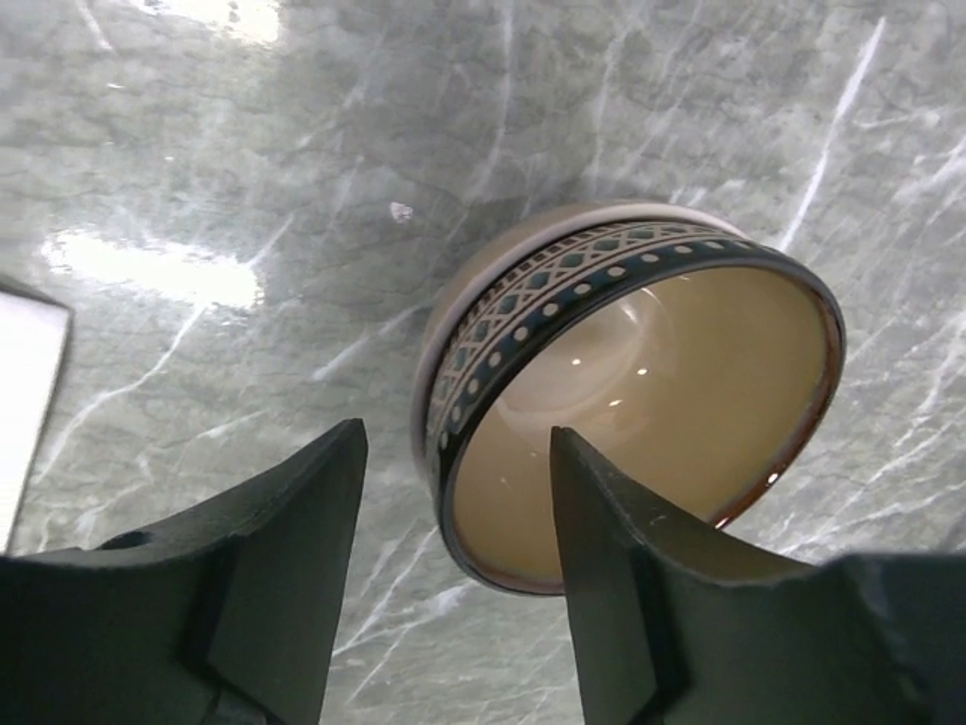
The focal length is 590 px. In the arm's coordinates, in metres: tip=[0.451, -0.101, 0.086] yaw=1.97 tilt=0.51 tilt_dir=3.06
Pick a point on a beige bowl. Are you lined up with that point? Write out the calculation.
Beige bowl: pixel (631, 323)
Going straight down, the gripper lands at: (417, 335)
Gap right in the image ≈ 0.060 m
Gap up in the image ≈ 0.015 m
Image right, in the arm's axes = (cos(yaw), sin(yaw)) = (cos(1.97), sin(1.97)) = (-0.389, 0.921)
Image up, in the arm's axes = (-sin(yaw), cos(yaw)) = (-0.921, -0.389)
Move = gap right * image right + gap up * image up = 0.060 * (-0.389, 0.921) + 0.015 * (-0.921, -0.389) = (-0.037, 0.049) m
New position = tip + move = (0.451, -0.101) + (-0.037, 0.049) = (0.414, -0.052) m
Length of the move = sqrt((-0.037)^2 + 0.049^2) = 0.061 m
Lined up (within 0.02 m)? 0.061 >= 0.02, so no
